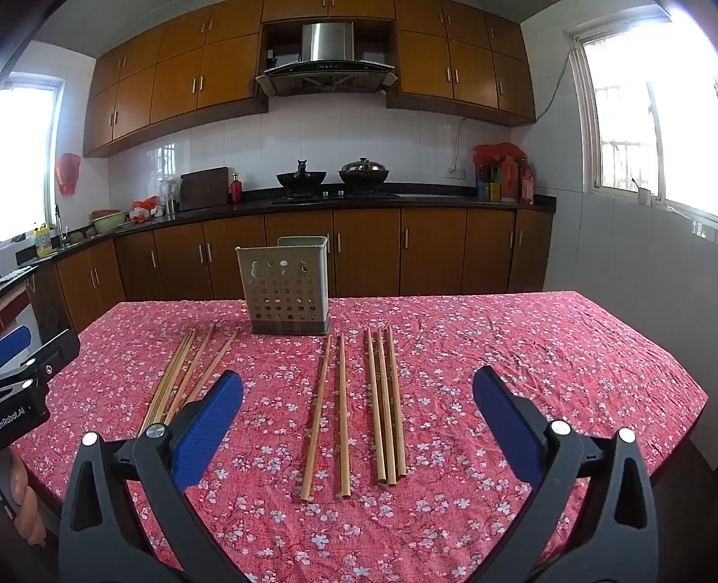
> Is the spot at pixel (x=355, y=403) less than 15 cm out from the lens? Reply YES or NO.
NO
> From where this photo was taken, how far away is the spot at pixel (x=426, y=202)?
151.3 cm
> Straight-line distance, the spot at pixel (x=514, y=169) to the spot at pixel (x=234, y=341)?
206.4 cm
